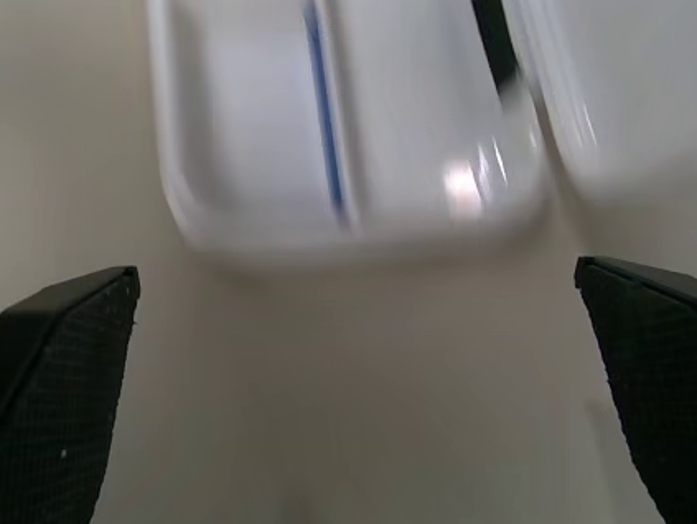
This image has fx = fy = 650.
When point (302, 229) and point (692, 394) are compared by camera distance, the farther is point (302, 229).
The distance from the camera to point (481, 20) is 17.0 cm.
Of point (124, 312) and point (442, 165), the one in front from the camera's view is point (124, 312).
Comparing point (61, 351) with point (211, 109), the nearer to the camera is point (61, 351).
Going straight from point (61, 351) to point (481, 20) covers 14.1 cm.
